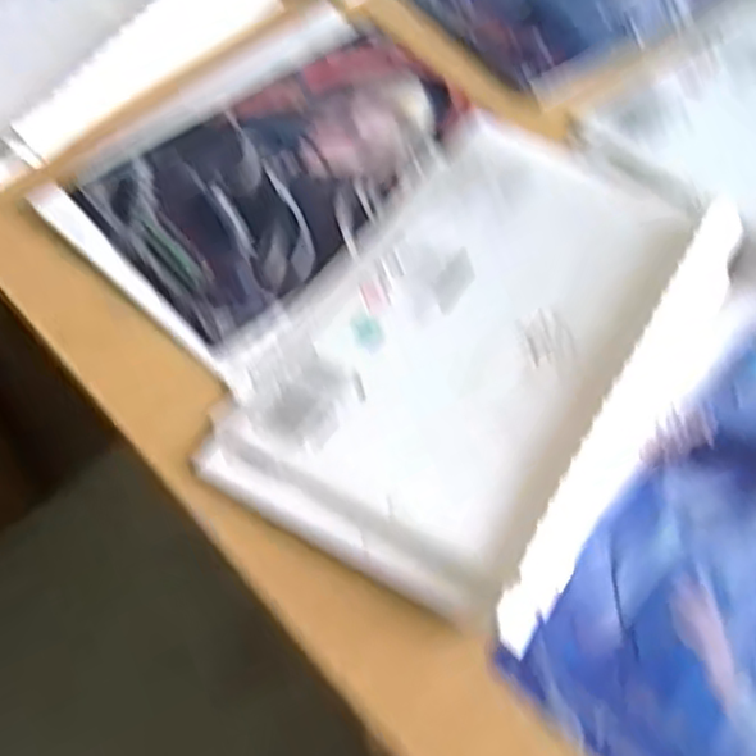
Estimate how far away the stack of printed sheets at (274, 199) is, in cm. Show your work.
Edges: (384, 37), (134, 303)
Real size ~ 16.0 cm
Size in pixels = sqrt((384 - 134)**2 + (303 - 37)**2) = 365 px
Focal length ~ 880 px
Distance from the camera = focal length * real size / size in pixels = 880 * 16.0 / 365 = 38.6 cm
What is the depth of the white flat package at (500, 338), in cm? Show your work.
Edges: (604, 166), (360, 571)
Real size ~ 17.8 cm
Size in pixels = sqrt((604 - 360)**2 + (571 - 166)**2) = 473 px
Distance from the camera = focal length * real size / size in pixels = 880 * 17.8 / 473 = 33.1 cm
